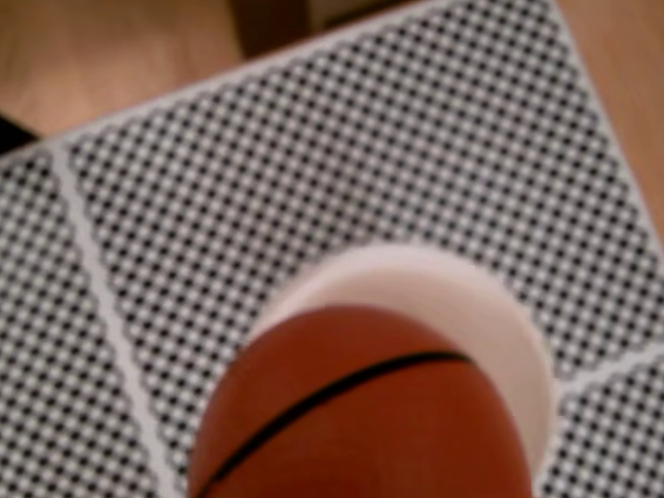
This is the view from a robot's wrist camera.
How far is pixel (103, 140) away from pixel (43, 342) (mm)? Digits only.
108
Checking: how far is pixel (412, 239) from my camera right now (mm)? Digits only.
217
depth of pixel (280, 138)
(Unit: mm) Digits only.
216
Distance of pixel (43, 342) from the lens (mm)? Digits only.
204
